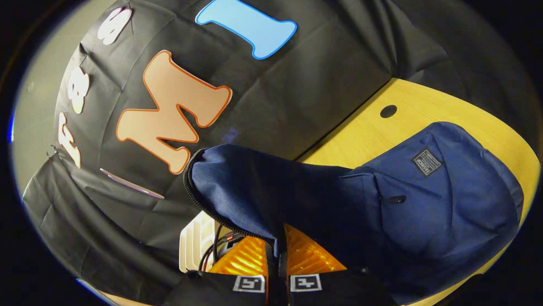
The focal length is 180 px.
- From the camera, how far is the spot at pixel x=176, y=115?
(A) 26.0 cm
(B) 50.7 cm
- (B)
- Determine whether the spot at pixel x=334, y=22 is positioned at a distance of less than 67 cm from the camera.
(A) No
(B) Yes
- (B)
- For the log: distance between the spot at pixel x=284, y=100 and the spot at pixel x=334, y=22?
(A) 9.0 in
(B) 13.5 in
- (B)
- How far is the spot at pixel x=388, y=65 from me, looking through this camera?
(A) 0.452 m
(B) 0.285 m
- (A)
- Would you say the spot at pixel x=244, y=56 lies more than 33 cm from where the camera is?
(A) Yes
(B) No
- (A)
